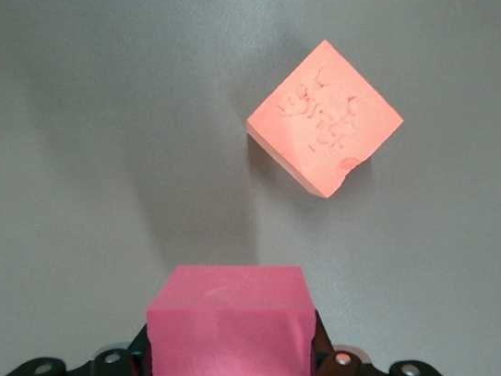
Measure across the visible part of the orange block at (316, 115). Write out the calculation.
Actual size ≈ 6.1 cm
Endpoints: (282, 82), (363, 162)
Size in the image = √((363 − 282)² + (162 − 82)²) = 114 px
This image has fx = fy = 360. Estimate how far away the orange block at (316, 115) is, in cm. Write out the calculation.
Distance = focal length × actual size / size in the image = 360 × 6.1 / 114 = 19.3 cm
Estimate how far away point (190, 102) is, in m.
0.245
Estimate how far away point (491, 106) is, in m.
0.252
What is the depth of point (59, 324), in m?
0.257
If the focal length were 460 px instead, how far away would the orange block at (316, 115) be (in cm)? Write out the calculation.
Distance = focal length × actual size / size in the image = 460 × 6.1 / 114 = 24.6 cm
